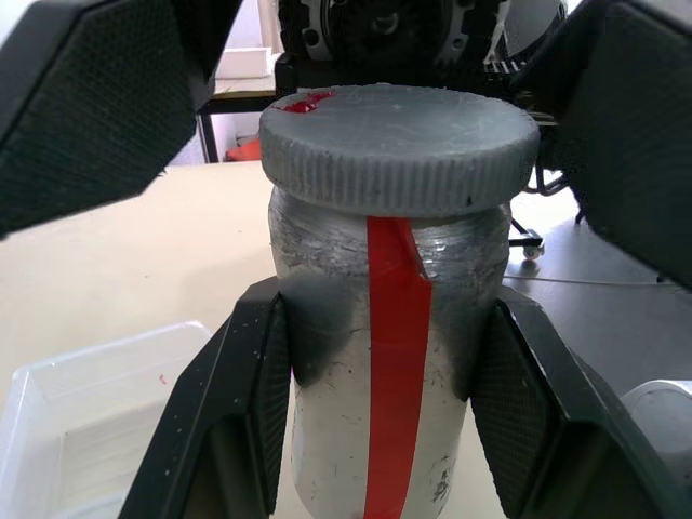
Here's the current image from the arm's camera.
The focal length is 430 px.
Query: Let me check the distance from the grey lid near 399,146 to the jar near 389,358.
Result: Around 3.4 centimeters
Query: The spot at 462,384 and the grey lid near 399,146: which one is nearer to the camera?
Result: The grey lid near 399,146
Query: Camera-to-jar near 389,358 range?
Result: Around 7.1 centimeters
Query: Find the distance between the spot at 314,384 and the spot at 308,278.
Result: Around 2.3 centimeters
